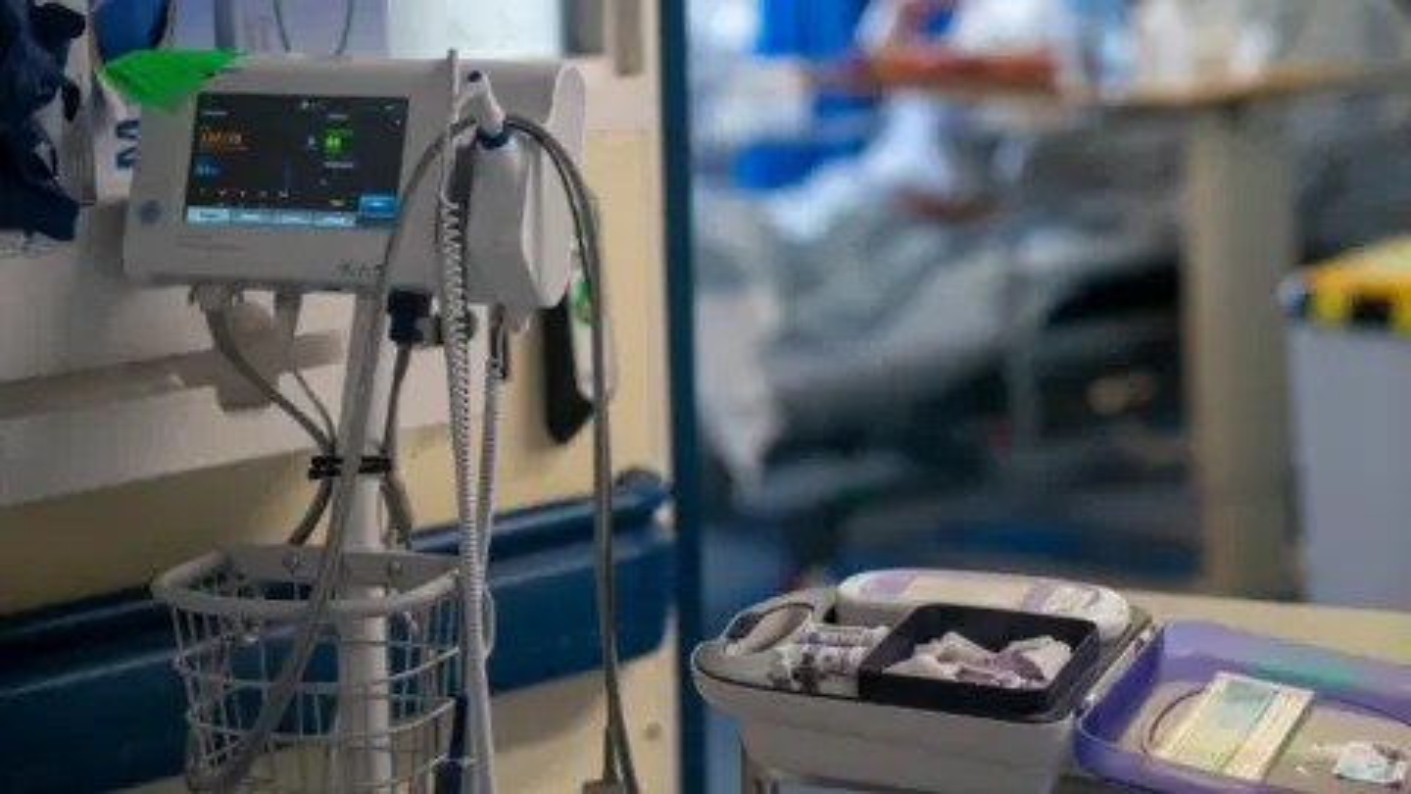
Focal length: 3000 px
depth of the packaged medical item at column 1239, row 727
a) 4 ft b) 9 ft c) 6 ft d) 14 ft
c
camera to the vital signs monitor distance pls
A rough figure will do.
6 ft
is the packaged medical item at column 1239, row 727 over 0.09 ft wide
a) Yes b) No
a
